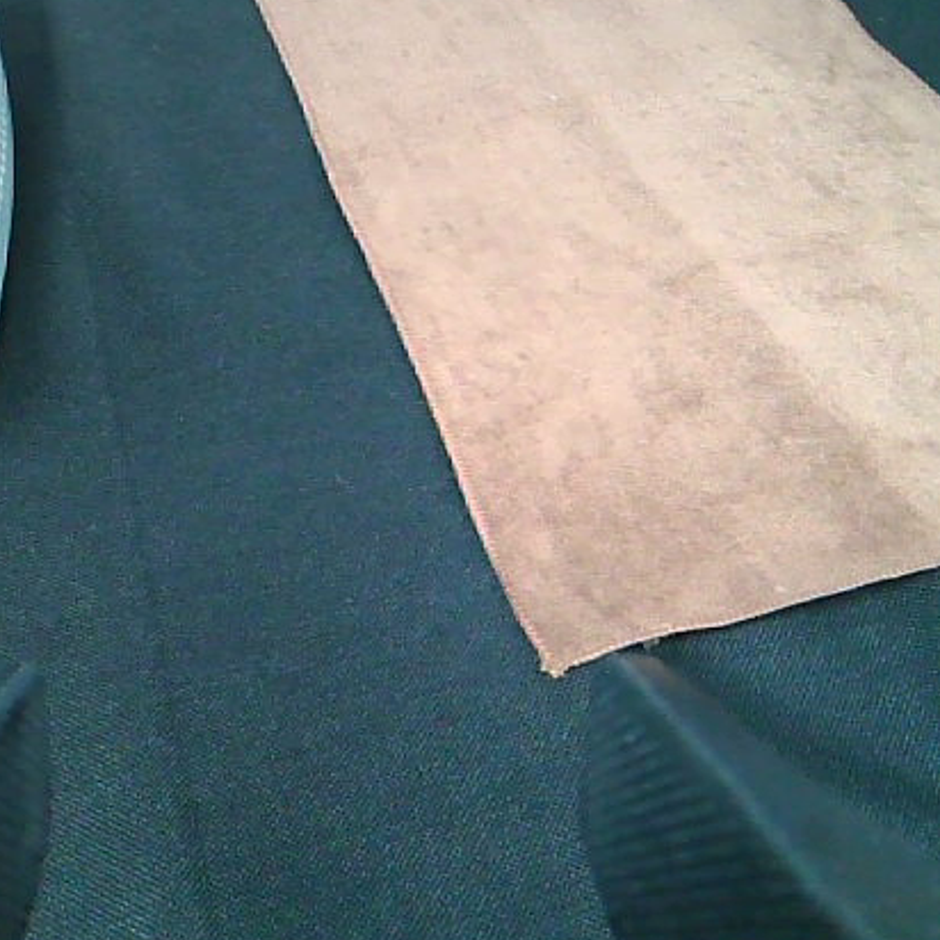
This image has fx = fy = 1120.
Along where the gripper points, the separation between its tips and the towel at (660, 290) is 40.3 centimeters.
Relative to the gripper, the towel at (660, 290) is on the right.
